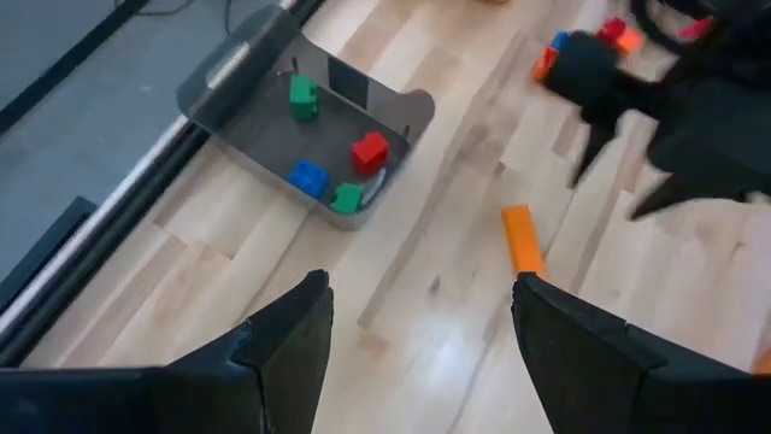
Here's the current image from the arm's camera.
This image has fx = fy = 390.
Prompt: Should the jaws be shifted right to match up with the small green cube at <304, 98>?
Response: no

Prompt: lateral offset of the red cube at <370, 150> from the gripper fingers? No need to be exact. Tell me briefly.
Response: Should be 3 centimetres to the left.

Prompt: Say whether the orange block at <518, 221> is less than 17 centimetres from the pincer tips.
Response: no

Prompt: Compute the distance along the gripper's forward axis from the finger tips to the small green cube at <304, 98>. No need to be exact. Tell me briefly.
Response: Looks like 31 centimetres.

